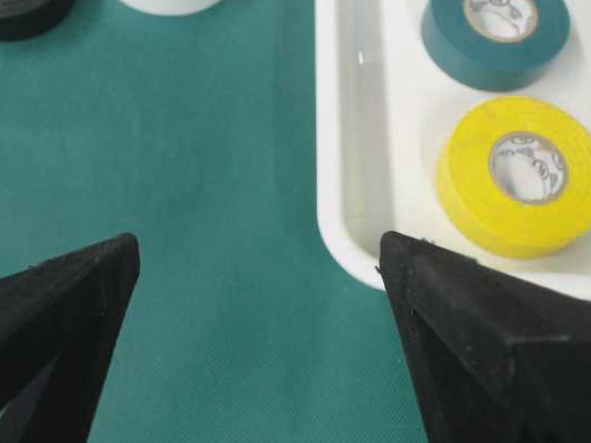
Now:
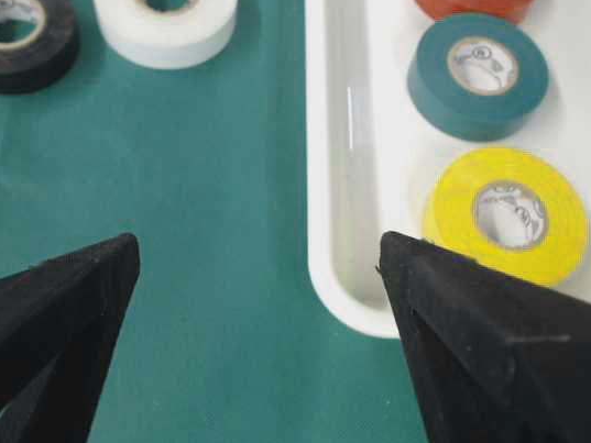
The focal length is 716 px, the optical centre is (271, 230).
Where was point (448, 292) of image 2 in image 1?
on the gripper
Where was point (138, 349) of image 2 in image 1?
[139, 304]
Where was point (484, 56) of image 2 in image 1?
[502, 2]
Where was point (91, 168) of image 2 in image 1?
[90, 118]
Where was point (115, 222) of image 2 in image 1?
[114, 173]
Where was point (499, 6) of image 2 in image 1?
out of view
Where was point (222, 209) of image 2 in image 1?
[227, 160]
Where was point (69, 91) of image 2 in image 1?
[67, 38]
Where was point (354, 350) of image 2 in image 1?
[364, 306]
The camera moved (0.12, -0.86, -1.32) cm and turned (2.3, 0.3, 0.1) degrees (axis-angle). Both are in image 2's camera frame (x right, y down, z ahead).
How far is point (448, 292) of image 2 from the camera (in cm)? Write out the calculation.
Same point in image 1: it moves with the camera, so can't triangulate
Depth ≈ 11.1 cm
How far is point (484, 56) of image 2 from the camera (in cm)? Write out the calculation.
Same point in image 1: (502, 2)
Lens distortion: small
Corrected for the turn = (502, 2) rotated by (-2.3, -0.3, -0.1) degrees = (495, 33)
Disparity in y = 33 - 56 = -23 px
Pixels from centre = 33 - 230 = -197 px
Depth = (focal length * move down - pixels from centre * move ahead) / disparity = (716 * (-0.86) - (-197) * (-1.32)) / (-23) = (-615.76 - 260.04) / (-23) = -875.8 / (-23) = 38.1 cm
